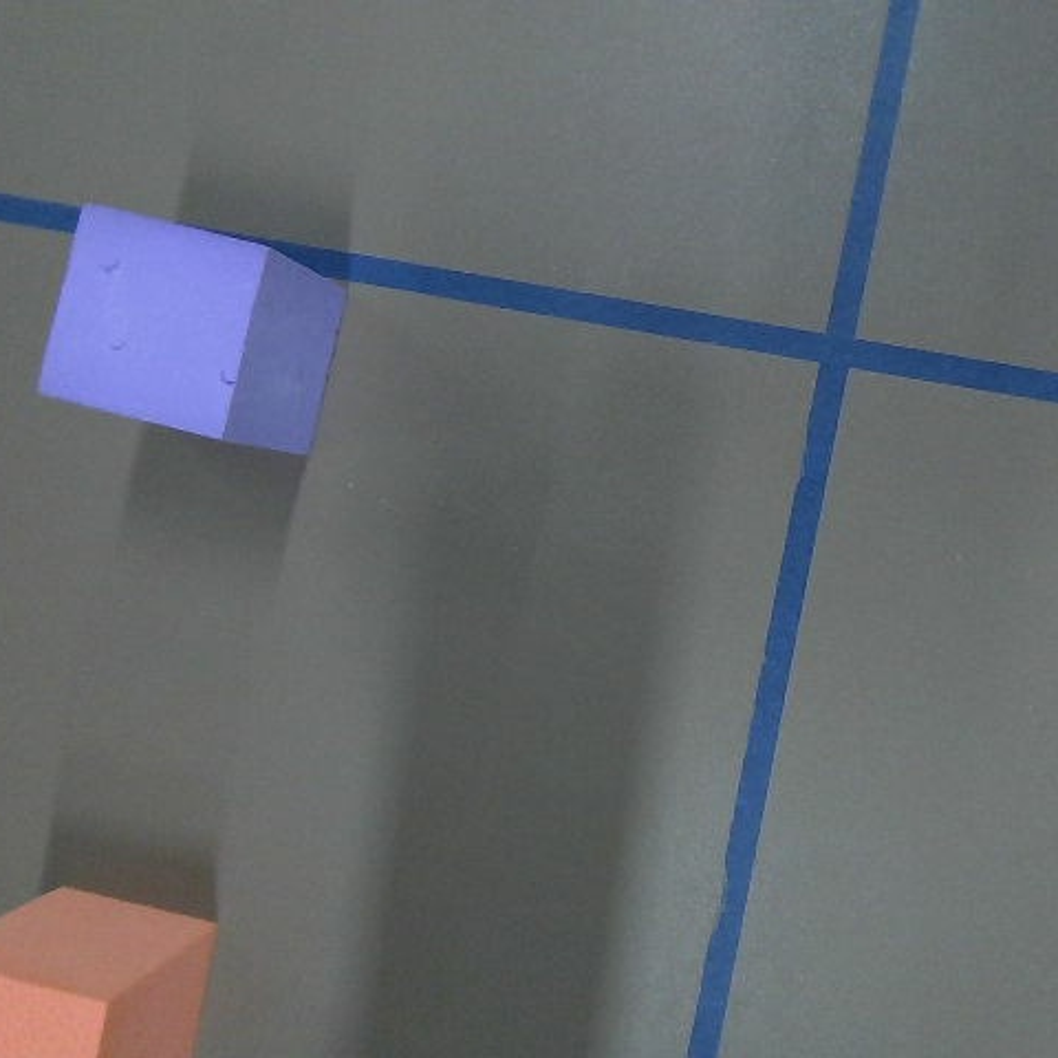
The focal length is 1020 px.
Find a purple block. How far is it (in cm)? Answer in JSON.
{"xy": [188, 329], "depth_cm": 30.6}
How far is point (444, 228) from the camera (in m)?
0.362
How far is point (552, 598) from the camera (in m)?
0.358
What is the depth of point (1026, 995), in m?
0.346
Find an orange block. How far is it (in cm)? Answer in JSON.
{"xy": [82, 975], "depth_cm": 31.3}
